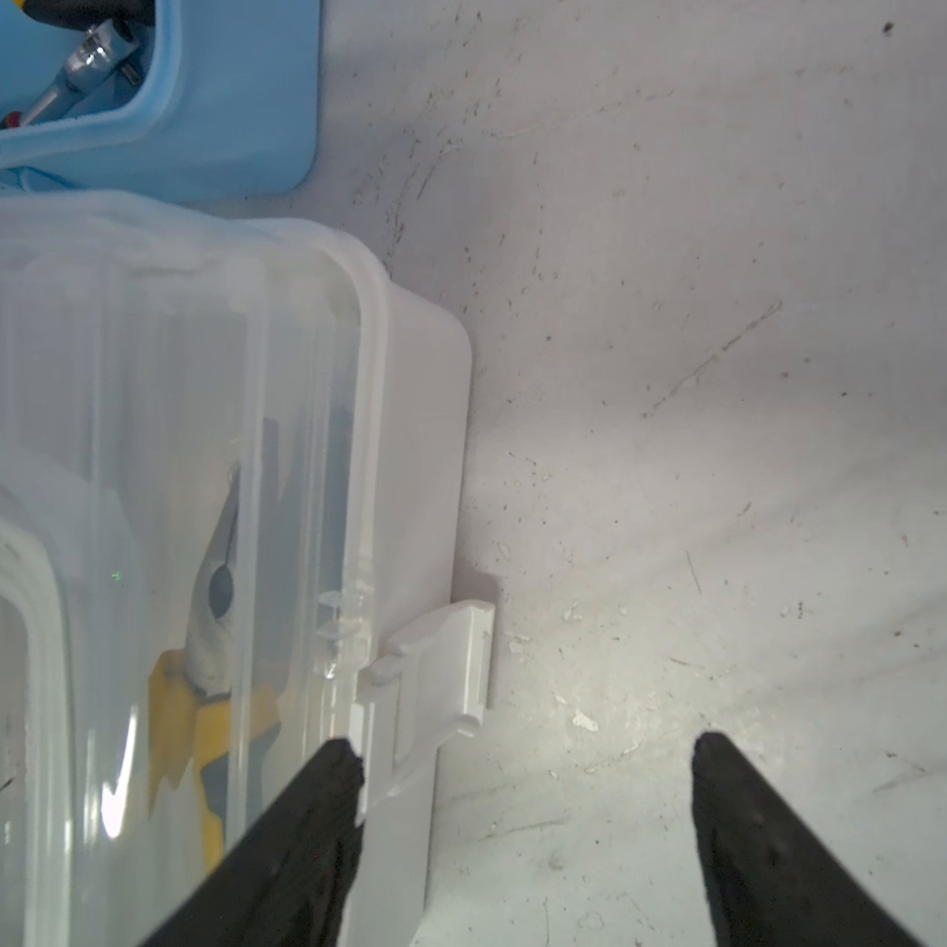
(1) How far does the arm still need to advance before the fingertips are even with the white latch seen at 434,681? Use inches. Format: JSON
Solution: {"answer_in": 2.6}
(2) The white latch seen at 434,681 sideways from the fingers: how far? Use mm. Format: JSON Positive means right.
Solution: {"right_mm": -30}
